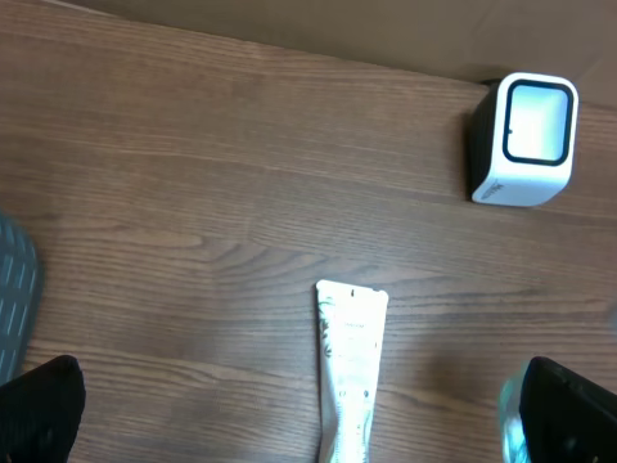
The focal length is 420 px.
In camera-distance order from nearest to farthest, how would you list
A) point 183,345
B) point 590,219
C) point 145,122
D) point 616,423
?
1. point 616,423
2. point 183,345
3. point 145,122
4. point 590,219

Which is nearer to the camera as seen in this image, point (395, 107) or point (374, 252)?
point (374, 252)

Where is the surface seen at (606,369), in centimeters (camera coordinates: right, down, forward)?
(31.6, 14.7, 44.8)

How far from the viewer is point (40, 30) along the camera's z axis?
1.577ft

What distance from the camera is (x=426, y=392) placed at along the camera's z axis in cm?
41.6

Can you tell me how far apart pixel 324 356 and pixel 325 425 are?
0.06 m

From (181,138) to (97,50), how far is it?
0.507ft

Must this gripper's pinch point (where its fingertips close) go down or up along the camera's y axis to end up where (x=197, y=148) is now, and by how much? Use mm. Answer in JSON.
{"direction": "up", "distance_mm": 126}

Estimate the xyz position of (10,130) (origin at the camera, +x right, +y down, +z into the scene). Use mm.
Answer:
(-323, -110, 440)

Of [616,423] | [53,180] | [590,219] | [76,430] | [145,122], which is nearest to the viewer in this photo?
[616,423]

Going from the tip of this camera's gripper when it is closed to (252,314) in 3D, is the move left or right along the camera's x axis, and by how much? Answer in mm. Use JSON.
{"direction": "left", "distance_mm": 53}

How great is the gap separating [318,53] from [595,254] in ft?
1.33

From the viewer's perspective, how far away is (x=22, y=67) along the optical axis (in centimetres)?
46.4

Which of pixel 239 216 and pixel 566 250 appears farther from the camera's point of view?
pixel 566 250

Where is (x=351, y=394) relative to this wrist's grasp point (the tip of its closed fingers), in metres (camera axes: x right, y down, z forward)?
(0.042, 0.111, 0.278)

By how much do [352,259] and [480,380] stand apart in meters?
0.18

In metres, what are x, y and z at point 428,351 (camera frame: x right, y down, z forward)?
(0.122, 0.123, 0.429)

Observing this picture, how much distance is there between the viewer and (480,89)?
535 mm

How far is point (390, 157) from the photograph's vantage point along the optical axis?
49.0 cm

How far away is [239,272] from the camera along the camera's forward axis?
1.400 ft

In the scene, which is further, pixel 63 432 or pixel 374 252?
pixel 374 252

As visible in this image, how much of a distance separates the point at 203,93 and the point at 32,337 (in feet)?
1.02

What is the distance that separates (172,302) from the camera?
0.41 m

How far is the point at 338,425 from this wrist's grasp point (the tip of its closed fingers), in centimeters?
30.2

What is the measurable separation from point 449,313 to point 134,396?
323 mm

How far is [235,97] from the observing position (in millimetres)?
487

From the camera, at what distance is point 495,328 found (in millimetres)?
445
